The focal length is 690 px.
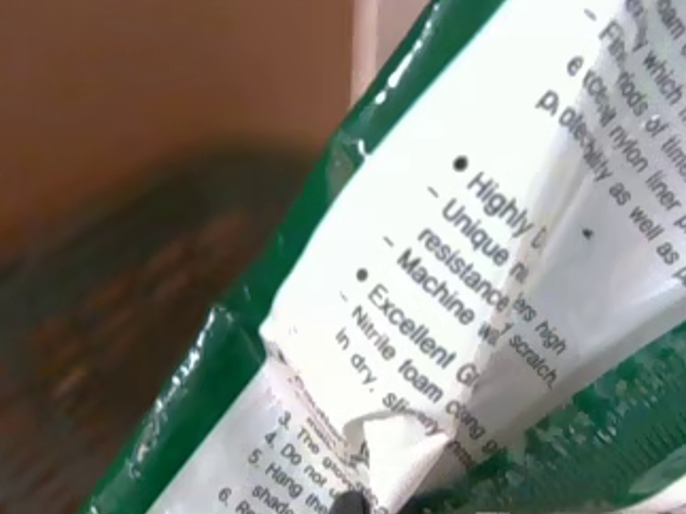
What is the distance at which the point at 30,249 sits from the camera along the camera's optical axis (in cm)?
31.9

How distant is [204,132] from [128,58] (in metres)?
0.103

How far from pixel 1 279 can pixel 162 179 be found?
0.284 feet

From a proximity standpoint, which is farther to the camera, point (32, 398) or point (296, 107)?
point (296, 107)

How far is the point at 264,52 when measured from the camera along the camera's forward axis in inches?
22.62

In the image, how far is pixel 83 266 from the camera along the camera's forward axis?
0.338 m

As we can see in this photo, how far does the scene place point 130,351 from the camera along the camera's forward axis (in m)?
0.397

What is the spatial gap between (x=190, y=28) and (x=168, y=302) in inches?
8.40

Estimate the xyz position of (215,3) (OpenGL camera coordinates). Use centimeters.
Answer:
(-9.1, 18.3, -50.8)

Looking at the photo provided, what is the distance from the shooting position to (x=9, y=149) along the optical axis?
42.2cm

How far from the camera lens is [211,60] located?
20.87 inches

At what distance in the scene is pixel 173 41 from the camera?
1.611ft

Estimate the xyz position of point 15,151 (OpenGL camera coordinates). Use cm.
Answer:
(-19.6, 6.3, -42.6)

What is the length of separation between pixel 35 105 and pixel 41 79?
0.053 ft

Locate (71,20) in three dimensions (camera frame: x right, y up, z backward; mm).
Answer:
(-160, 139, -419)

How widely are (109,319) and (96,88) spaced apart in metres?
0.170

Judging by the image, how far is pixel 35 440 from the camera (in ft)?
1.248

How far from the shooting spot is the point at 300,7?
585 millimetres

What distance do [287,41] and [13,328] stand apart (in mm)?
357
